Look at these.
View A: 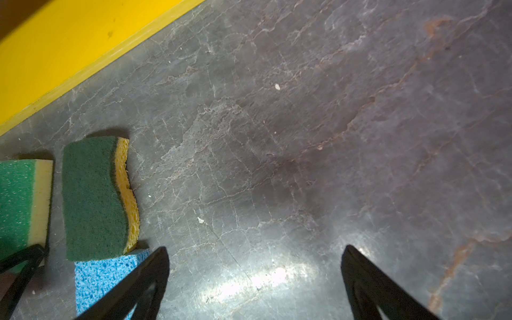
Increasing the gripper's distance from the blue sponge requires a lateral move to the right.
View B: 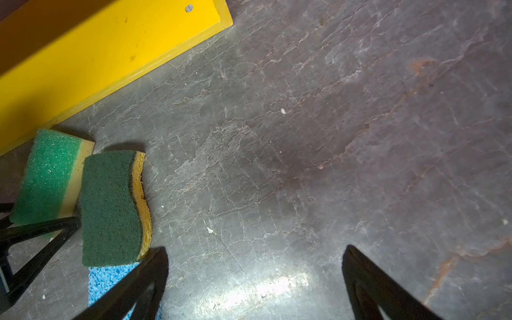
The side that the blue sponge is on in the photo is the left.
